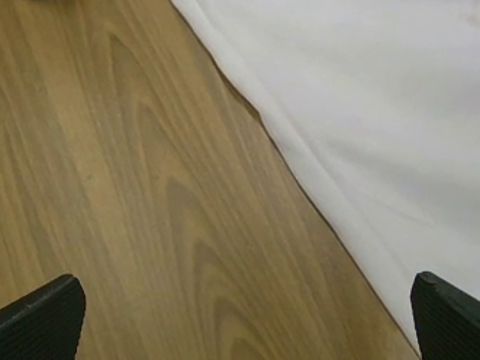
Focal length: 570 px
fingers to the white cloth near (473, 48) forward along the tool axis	163 millimetres
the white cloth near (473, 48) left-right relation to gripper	Right
